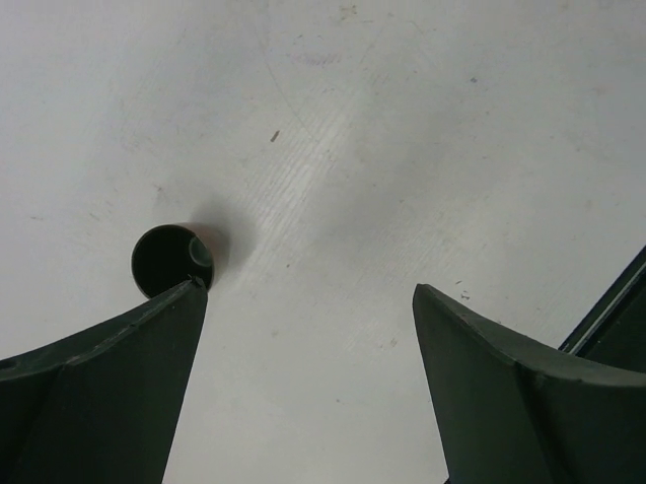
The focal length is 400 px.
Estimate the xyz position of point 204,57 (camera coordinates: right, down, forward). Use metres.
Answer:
(-0.108, -0.169, 0.363)

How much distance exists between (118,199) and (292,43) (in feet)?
0.73

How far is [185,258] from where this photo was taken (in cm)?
37.4

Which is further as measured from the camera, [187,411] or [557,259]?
[187,411]

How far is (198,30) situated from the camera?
35.9 cm

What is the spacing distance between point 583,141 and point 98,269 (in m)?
0.48

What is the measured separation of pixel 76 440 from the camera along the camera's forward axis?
0.242 feet

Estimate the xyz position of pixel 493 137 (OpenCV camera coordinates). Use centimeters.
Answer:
(15.5, -9.5, 36.2)

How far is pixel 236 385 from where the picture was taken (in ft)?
1.36

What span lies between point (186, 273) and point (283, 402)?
0.17m

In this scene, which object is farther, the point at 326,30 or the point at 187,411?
the point at 187,411

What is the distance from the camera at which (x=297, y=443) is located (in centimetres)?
42.3

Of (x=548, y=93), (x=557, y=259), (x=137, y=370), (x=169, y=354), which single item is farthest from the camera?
(x=557, y=259)

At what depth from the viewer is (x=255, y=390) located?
0.41m

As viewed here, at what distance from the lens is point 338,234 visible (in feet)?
1.26

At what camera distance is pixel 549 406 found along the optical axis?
64 millimetres

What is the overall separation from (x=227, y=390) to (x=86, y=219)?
22.5 cm

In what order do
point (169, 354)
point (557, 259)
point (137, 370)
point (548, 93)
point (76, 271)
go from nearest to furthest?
point (137, 370) < point (169, 354) < point (548, 93) < point (557, 259) < point (76, 271)

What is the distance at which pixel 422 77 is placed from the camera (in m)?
0.36

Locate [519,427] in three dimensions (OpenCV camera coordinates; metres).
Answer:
(0.035, 0.033, 0.070)

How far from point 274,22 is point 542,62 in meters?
0.24

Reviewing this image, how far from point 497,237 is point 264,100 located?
0.25 m
